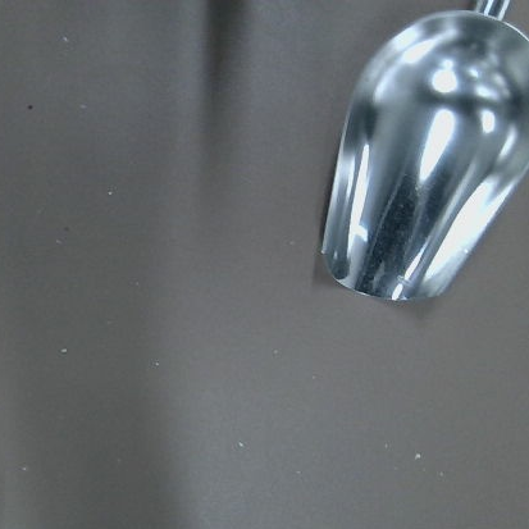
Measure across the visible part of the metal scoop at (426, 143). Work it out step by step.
Actual span ≈ 9.7 cm
Edge pixels: (353, 94), (506, 198)
Span in the image = √((506 − 353)² + (198 − 94)²) = 185 px
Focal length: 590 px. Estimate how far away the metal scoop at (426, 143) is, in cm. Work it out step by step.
Depth = focal length × actual span / span in the image = 590 × 9.7 / 185 = 30.9 cm
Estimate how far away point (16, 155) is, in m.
0.345
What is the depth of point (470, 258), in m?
0.338
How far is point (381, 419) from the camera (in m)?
0.345
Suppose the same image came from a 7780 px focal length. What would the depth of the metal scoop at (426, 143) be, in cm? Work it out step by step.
Depth = focal length × actual span / span in the image = 7780 × 9.7 / 185 = 407.9 cm
